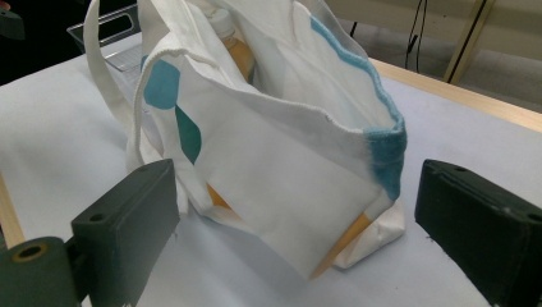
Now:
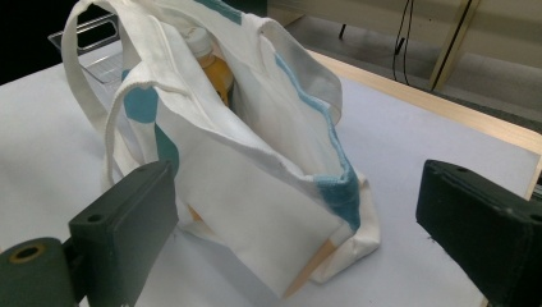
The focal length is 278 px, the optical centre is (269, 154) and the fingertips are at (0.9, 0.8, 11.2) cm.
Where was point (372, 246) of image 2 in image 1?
[397, 232]
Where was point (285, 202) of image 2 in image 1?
[315, 176]
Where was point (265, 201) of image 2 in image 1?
[292, 177]
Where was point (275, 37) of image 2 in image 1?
[309, 3]
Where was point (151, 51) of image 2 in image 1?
[178, 24]
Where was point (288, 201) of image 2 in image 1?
[319, 172]
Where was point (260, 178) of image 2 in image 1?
[289, 150]
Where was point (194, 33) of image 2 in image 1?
[217, 14]
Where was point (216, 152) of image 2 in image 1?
[242, 129]
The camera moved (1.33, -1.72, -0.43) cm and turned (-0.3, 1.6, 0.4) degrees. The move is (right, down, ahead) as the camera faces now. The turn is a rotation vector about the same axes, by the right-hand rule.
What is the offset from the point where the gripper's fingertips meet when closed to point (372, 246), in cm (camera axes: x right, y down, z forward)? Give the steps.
In image 1: (397, 232)
Lens distortion: small
With the camera's turn undone = (397, 232) rotated by (0.3, -1.6, -0.4) degrees = (388, 229)
Disparity in y = 229 - 246 = -17 px
Pixels from centre = 229 - 154 = 75 px
Depth = (focal length · move down - pixels from centre · move ahead) / disparity = (278 · (-1.72) - 75 · (-0.43)) / (-17) = (-478.16 - (-32.25)) / (-17) = -445.91 / (-17) = 26.2 cm
Right of the camera = (x - centre x) · depth / focal length = (372 - 269) · 26.2 / 278 = 9.7 cm
Down from the camera = (y - centre y) · depth / focal length = (246 - 154) · 26.2 / 278 = 8.7 cm
Offset = (right, down, depth) - fingertips = (9.7, 8.7, 26.2) - (0.9, 0.8, 11.2) = (8.8, 7.9, 15.0) cm
Between the fingers? no
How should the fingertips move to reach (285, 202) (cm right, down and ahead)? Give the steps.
In image 1: (315, 176)
Lens distortion: small
With the camera's turn undone = (315, 176) rotated by (0.3, -1.6, -0.4) degrees = (307, 174)
Disparity in y = 174 - 202 = -28 px
Pixels from centre = 174 - 154 = 20 px
Depth = (focal length · move down - pixels from centre · move ahead) / disparity = (278 · (-1.72) - 20 · (-0.43)) / (-28) = (-478.16 - (-8.6)) / (-28) = -469.56 / (-28) = 16.8 cm
Right of the camera = (x - centre x) · depth / focal length = (285 - 269) · 16.8 / 278 = 1.0 cm
Down from the camera = (y - centre y) · depth / focal length = (202 - 154) · 16.8 / 278 = 2.9 cm
Offset = (right, down, depth) - fingertips = (1.0, 2.9, 16.8) - (0.9, 0.8, 11.2) = (0.1, 2.1, 5.6) cm
Between the fingers? no
